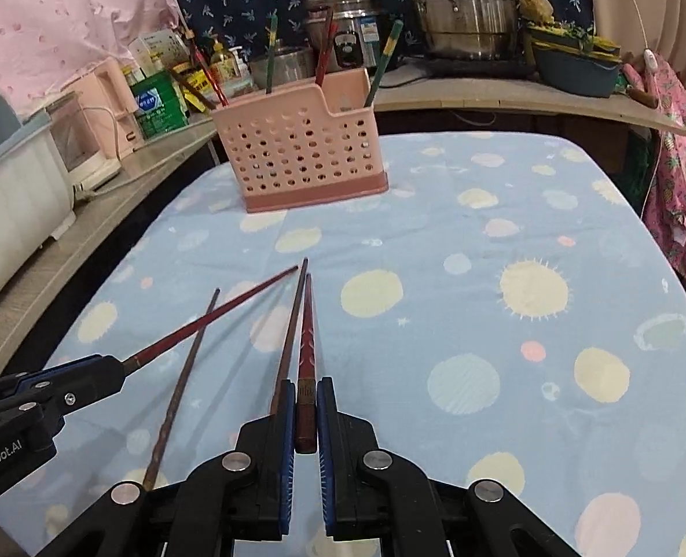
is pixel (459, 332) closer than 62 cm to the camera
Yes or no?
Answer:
Yes
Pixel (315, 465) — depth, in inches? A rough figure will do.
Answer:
The depth is 8 in.
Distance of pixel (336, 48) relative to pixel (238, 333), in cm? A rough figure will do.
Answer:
Best guess: 86 cm.
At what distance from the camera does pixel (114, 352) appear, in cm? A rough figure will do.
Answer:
Estimated at 31 cm.
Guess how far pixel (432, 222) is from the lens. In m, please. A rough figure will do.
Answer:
Its depth is about 0.36 m.
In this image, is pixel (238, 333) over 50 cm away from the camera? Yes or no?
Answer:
No
